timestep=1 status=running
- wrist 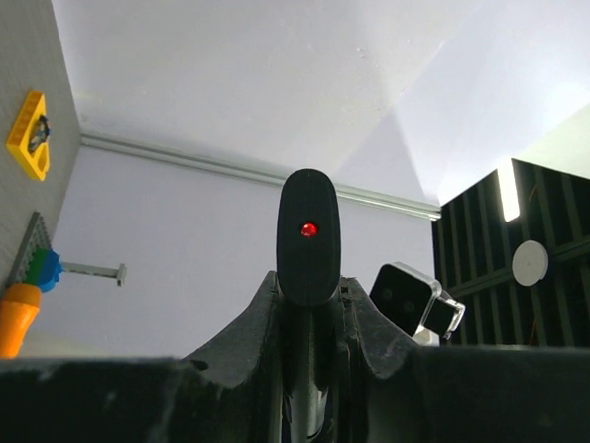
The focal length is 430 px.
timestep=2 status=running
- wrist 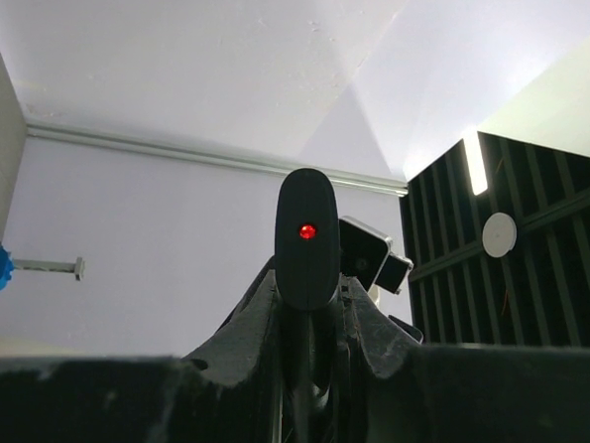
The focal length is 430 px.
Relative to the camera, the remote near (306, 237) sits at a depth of 10 centimeters.
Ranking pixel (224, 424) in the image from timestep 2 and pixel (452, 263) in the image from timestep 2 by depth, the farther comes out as pixel (452, 263) in the image from timestep 2.
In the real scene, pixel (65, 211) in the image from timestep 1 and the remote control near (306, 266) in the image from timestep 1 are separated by 95 centimeters, point to point.
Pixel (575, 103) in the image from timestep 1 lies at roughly 80 centimeters from the camera.
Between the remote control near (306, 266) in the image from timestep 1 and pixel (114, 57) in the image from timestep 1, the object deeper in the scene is pixel (114, 57) in the image from timestep 1.
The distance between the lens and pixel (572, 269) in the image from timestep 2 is 197 centimeters.
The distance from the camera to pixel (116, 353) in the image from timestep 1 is 85 centimeters.
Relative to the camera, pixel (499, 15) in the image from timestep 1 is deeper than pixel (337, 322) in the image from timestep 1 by 54 centimeters.
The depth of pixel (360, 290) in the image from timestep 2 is 12 centimeters.
